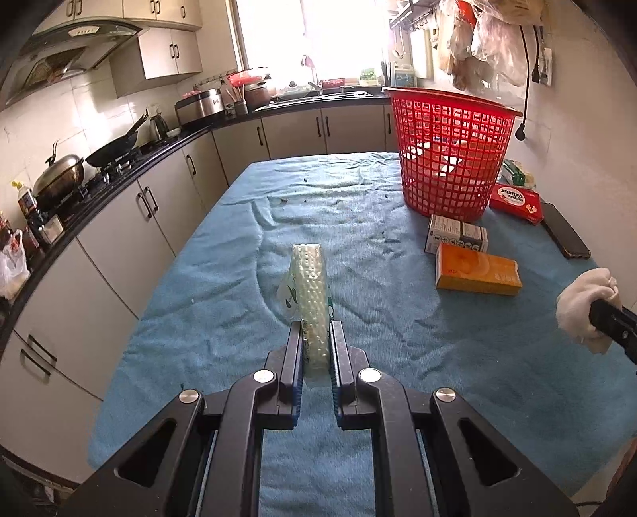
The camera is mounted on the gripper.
### Who is nearer to the camera, point <177, 152> or the orange box @ <477, 273>? Tell me briefly.
The orange box @ <477, 273>.

### What's the camera depth reading for the small white box @ <456, 239> in inches? Answer in a sentence.
That's 9.8 inches.

### At what distance from the camera does the blue cloth @ <223, 286> appear in inches? Answer in a sentence.
I'd say 10.8 inches.

### Could you tell me how far apart point <252, 306> and the small white box @ <456, 239> really are in inches? Tell me briefly.
Estimated: 9.4 inches.

